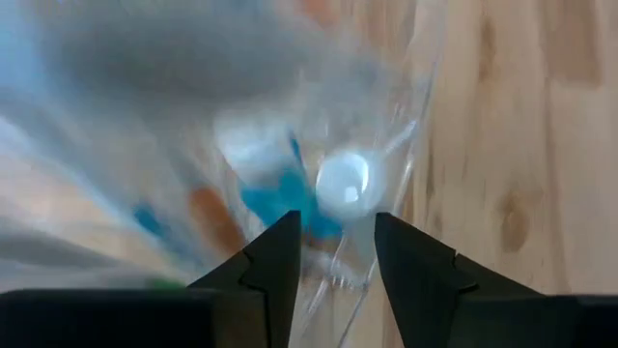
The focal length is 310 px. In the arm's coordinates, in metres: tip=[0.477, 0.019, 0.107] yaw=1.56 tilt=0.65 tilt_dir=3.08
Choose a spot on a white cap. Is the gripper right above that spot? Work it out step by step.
White cap: pixel (351, 185)
Where the gripper would land: (323, 250)
Error right in the image ≈ 0.018 m
Error up in the image ≈ 0.040 m
Image right, in the arm's axes = (cos(yaw), sin(yaw)) = (cos(1.56), sin(1.56)) = (0.011, 1.000)
Image up, in the arm's axes = (-sin(yaw), cos(yaw)) = (-1.000, 0.011)
Move = error right × image right + error up × image up = 0.018 × (0.011, 1.000) + 0.040 × (-1.000, 0.011) = (-0.040, 0.018) m
Goal = tip + move = (0.477, 0.019) + (-0.040, 0.018) = (0.437, 0.037) m
Distance to move = √((-0.040)² + 0.018²) = 0.044 m
Lined up (within 0.02 m)? 0.044 ≥ 0.02, so no
